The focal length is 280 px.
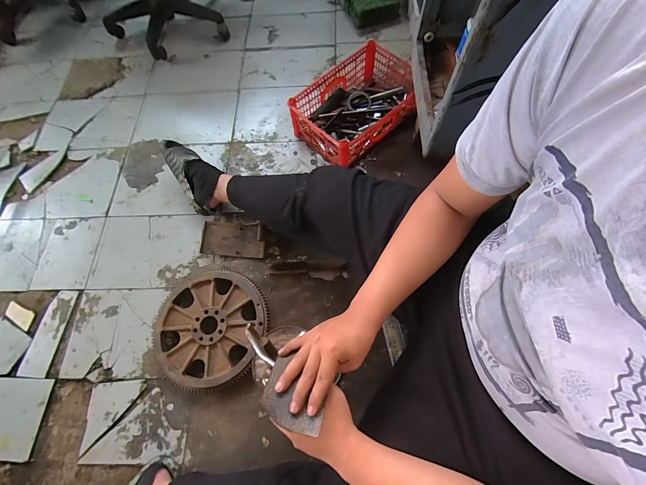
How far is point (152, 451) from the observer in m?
0.69

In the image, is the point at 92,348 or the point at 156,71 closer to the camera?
the point at 92,348

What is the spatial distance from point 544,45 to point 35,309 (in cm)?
121.8

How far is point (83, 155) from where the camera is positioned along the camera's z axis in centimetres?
100.0

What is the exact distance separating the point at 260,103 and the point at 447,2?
26.68 inches

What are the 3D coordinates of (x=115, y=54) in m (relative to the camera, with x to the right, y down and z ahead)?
(-0.866, -0.784, 1.180)

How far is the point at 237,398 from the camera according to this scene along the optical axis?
2.413 feet

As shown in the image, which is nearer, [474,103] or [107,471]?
[474,103]

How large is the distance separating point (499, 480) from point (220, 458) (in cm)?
62.0

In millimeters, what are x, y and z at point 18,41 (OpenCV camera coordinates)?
(-1225, -809, 1138)

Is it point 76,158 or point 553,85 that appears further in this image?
point 76,158

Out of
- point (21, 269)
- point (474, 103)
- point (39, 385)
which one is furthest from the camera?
point (21, 269)

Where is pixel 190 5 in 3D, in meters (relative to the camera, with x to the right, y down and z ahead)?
(-0.514, -0.915, 1.094)

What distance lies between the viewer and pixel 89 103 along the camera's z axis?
106.0cm

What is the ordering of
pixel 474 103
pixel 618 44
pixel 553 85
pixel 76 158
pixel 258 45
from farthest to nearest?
pixel 258 45
pixel 76 158
pixel 474 103
pixel 553 85
pixel 618 44

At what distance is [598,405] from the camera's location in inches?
8.62

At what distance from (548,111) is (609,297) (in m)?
0.16

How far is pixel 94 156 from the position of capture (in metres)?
1.00

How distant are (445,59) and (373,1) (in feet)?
1.43

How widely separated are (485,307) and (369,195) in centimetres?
31.4

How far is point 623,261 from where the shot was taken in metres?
0.20

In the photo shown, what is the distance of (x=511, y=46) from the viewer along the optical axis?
479 millimetres

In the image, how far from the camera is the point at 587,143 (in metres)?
0.22
